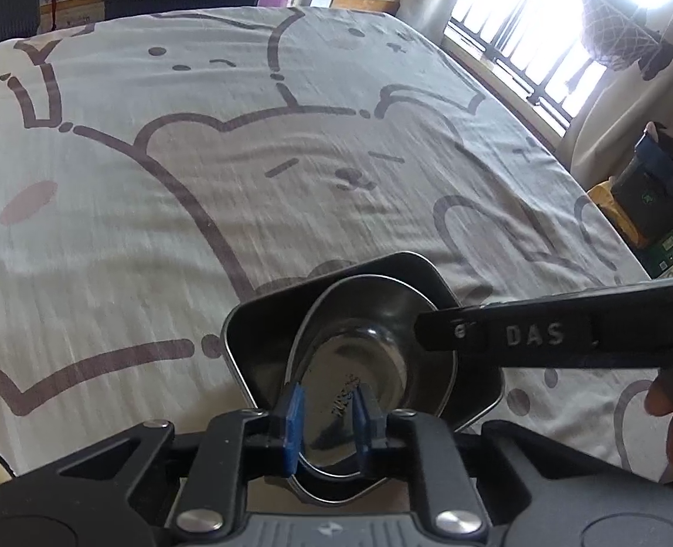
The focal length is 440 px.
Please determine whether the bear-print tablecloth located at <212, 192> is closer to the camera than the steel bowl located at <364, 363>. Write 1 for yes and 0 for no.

0

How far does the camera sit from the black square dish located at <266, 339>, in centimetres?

around 20.1 centimetres

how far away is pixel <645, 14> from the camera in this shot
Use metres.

around 1.203 metres

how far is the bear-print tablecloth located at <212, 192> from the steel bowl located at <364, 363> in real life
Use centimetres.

around 18.2 centimetres

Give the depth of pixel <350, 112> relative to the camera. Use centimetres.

around 42.0 centimetres

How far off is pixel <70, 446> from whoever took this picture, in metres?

around 0.186 metres

